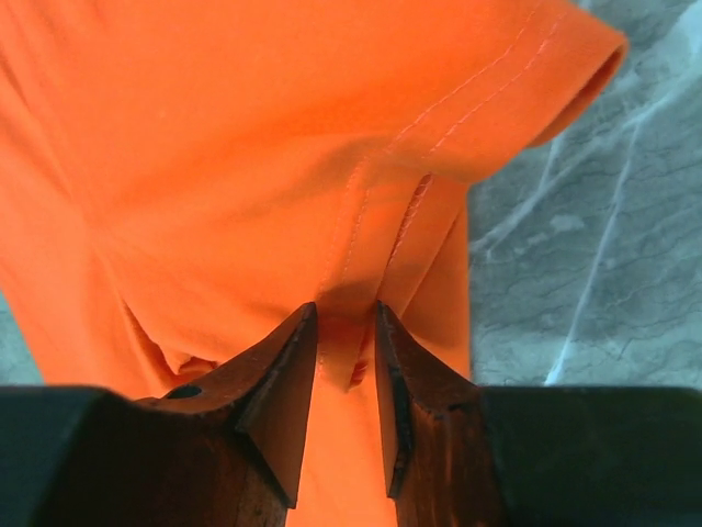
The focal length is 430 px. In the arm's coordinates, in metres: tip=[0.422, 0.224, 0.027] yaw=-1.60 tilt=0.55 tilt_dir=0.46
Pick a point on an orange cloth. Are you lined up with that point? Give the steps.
Orange cloth: pixel (217, 164)
Where the gripper would land: (346, 311)
Gap right in the image ≈ -0.042 m
Gap up in the image ≈ 0.050 m
Image right, in the arm's axes = (cos(yaw), sin(yaw)) = (cos(-1.60), sin(-1.60)) = (-0.029, -1.000)
Image up, in the arm's axes = (-sin(yaw), cos(yaw)) = (1.000, -0.029)
Move = gap right × image right + gap up × image up = -0.042 × (-0.029, -1.000) + 0.050 × (1.000, -0.029) = (0.051, 0.041) m
New position = tip + move = (0.422, 0.224) + (0.051, 0.041) = (0.473, 0.265) m
Length of the move = √(0.051² + 0.041²) = 0.065 m
Lined up (within 0.02 m)? 0.065 ≥ 0.02, so no
